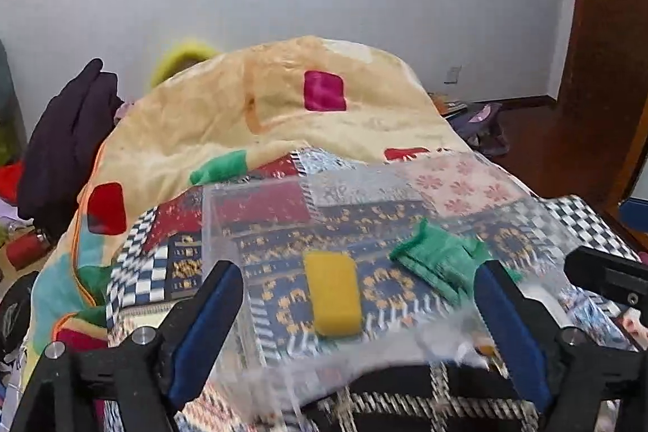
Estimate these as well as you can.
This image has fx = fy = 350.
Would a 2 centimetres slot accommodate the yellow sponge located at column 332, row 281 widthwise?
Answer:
no
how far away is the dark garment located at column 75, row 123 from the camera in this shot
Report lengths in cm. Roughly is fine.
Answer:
55 centimetres
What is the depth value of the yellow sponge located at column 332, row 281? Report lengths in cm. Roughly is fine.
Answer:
23 centimetres
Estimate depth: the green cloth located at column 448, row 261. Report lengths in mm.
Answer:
261 millimetres
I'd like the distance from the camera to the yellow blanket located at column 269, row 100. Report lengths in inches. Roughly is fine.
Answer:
24 inches
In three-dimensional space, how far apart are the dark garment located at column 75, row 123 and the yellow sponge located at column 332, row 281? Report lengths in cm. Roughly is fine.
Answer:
69 centimetres
